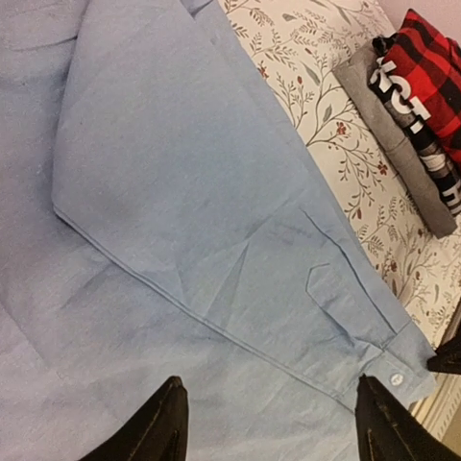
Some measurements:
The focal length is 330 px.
(1) I need the distance between the fingertips and the red-and-black plaid cloth shirt at [430, 60].
Solution: 39.4 cm
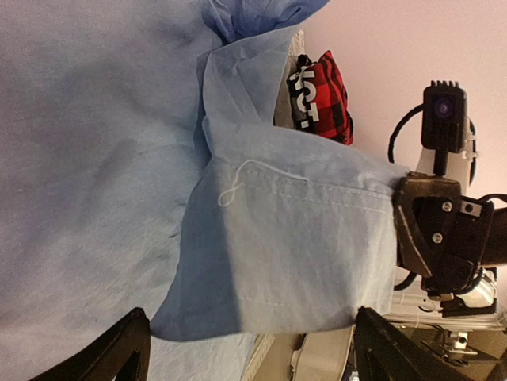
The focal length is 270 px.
(2) I need the distance between the fingertips and the cloth at [104, 152].
Solution: 12.0 cm
